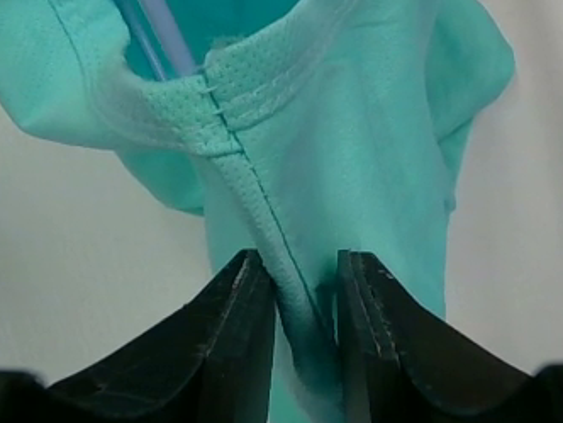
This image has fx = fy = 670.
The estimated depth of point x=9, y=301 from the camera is 403 mm.
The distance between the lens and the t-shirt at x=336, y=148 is 144 mm.
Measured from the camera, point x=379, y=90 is 156 mm away.
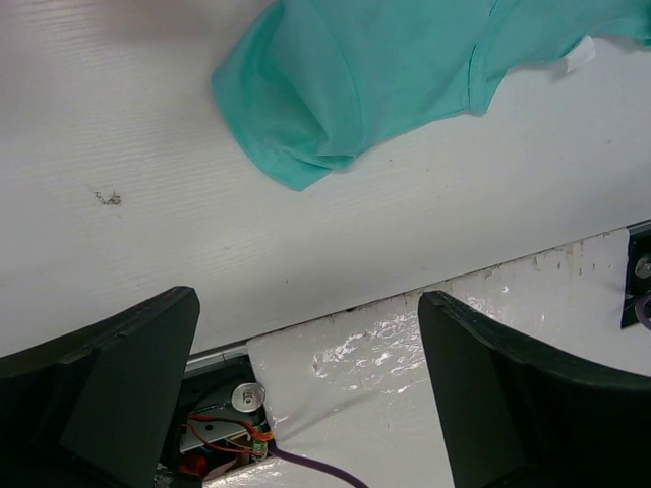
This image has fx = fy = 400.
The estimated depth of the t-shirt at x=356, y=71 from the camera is 256 mm.
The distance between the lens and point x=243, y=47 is 267 mm.
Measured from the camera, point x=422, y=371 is 397 mm away.
